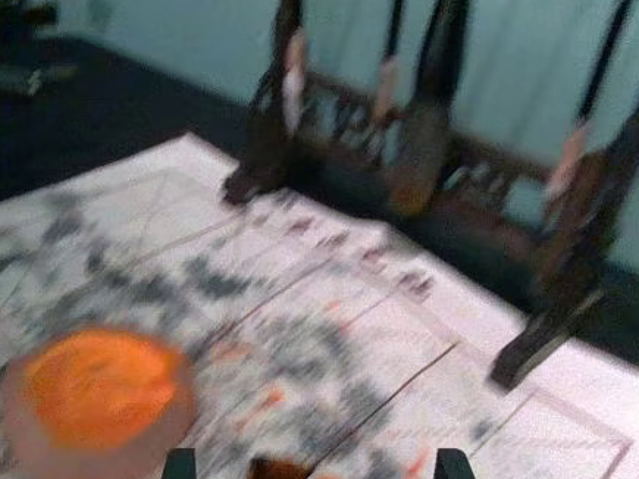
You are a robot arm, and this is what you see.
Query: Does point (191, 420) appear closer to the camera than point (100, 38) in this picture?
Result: Yep
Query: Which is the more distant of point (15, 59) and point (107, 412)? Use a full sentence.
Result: Seen from the camera, of point (15, 59) and point (107, 412) the further one is point (15, 59).
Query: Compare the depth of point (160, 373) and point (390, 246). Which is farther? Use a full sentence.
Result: Depth comparison of point (160, 373) and point (390, 246): the farther is point (390, 246).
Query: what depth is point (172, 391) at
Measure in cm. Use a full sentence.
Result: The camera is separated from point (172, 391) by 27.8 centimeters.
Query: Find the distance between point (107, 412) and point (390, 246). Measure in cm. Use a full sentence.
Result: The Euclidean distance from point (107, 412) to point (390, 246) measures 21.9 centimeters.
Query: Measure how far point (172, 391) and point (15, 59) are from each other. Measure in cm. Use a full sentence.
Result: Measured point to point, point (172, 391) and point (15, 59) are 62.9 centimeters apart.
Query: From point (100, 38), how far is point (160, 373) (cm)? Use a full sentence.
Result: Measured point to point, point (100, 38) and point (160, 373) are 67.3 centimeters apart.
